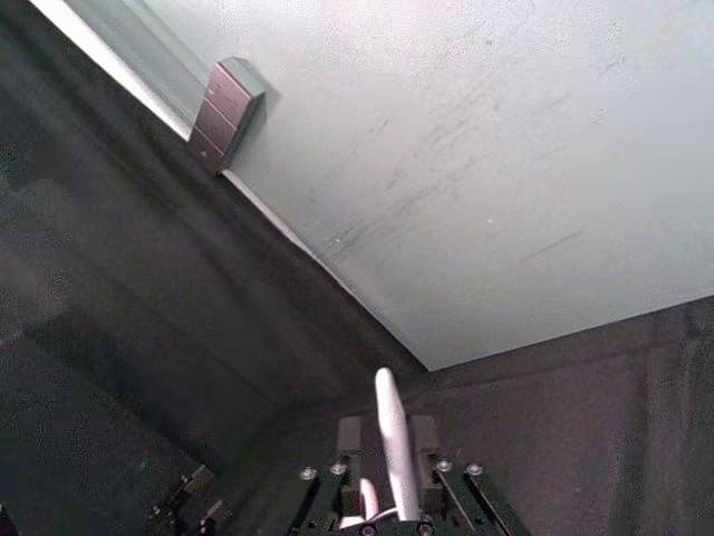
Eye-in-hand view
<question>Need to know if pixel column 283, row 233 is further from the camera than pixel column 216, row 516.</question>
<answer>yes</answer>
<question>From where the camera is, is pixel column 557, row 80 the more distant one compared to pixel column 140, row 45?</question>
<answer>no</answer>
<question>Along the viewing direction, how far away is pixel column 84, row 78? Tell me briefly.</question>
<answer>From the lens, pixel column 84, row 78 is about 94.4 centimetres away.</answer>
